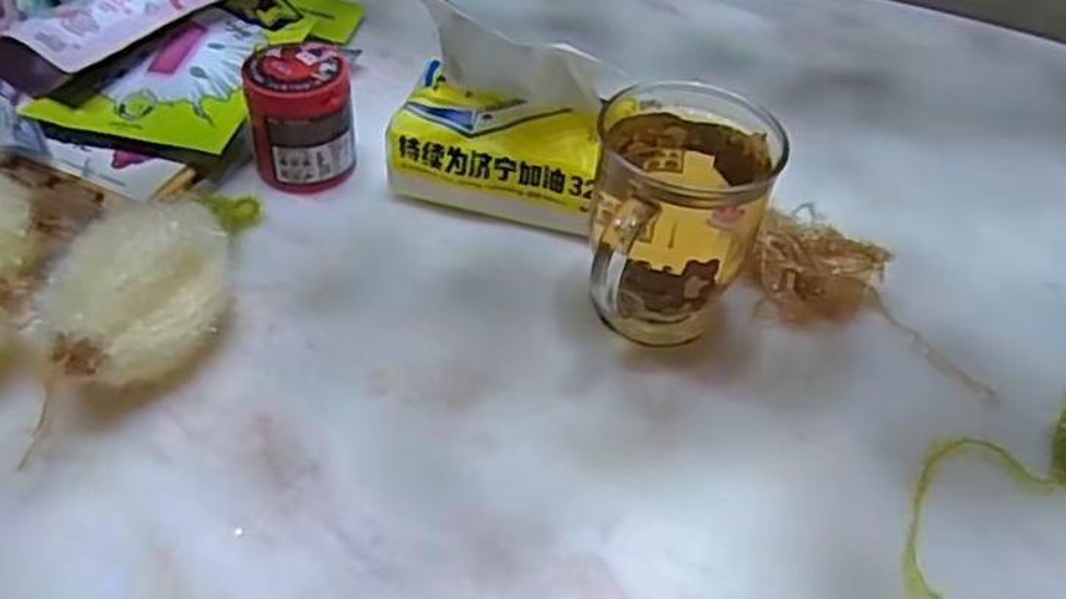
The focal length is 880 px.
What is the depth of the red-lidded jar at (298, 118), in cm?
56.0
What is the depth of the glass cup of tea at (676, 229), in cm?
47.3
